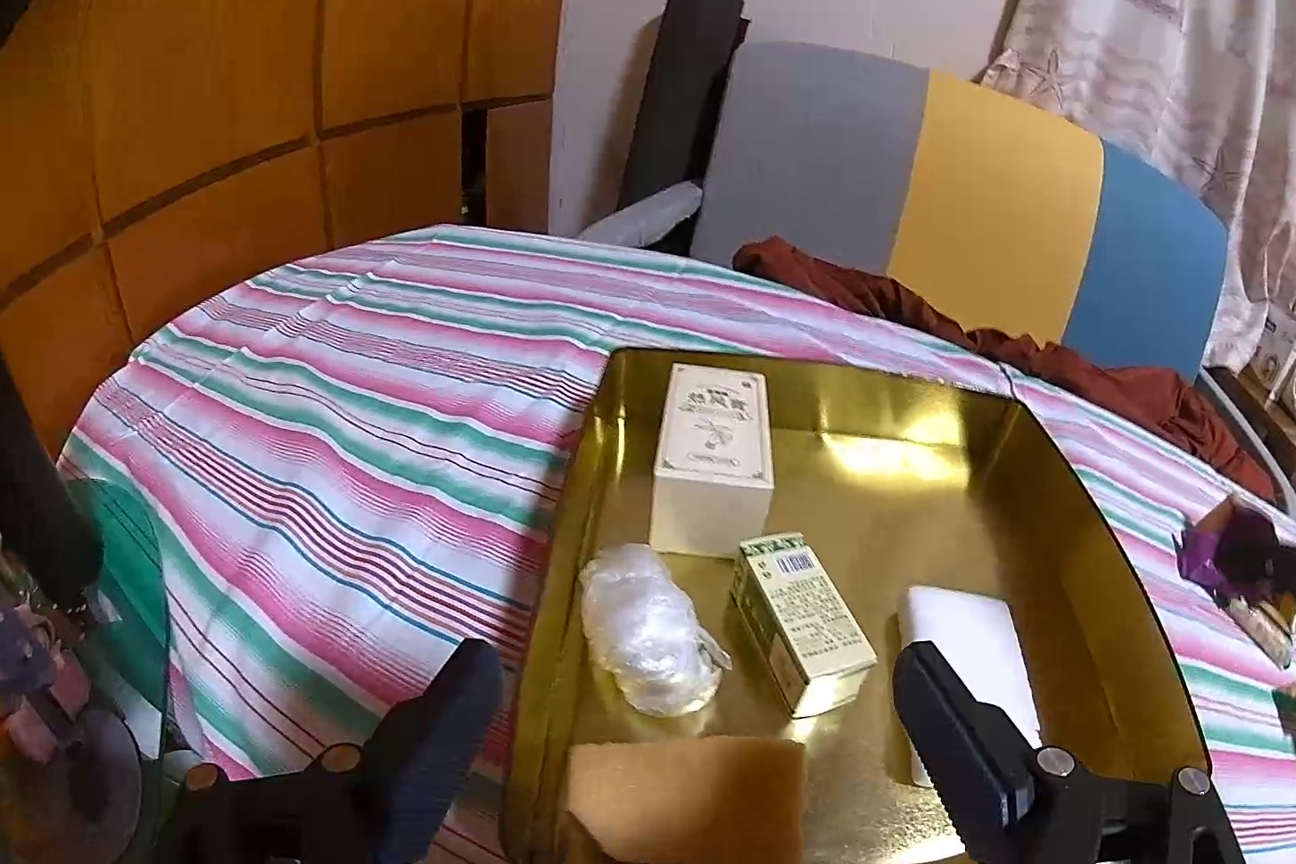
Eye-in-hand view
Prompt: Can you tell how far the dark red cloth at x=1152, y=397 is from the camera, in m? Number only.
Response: 0.549

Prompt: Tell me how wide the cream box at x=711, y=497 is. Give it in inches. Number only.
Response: 2.0

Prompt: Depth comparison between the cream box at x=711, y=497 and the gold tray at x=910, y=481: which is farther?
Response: gold tray

